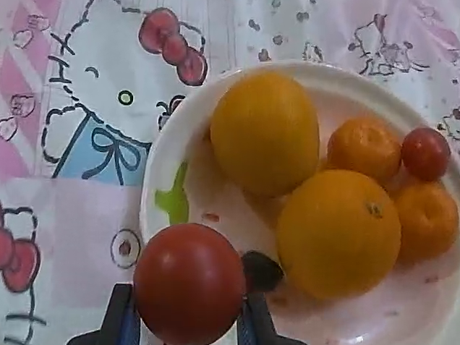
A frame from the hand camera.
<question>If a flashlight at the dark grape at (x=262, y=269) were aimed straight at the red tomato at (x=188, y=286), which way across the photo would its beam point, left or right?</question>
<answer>left</answer>
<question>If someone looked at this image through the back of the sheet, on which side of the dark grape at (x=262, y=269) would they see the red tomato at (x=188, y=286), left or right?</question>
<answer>right</answer>
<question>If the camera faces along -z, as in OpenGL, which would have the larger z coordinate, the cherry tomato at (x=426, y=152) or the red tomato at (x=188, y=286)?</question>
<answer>the red tomato</answer>
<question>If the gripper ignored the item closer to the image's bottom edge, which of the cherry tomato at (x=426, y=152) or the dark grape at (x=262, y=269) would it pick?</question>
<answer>the cherry tomato</answer>
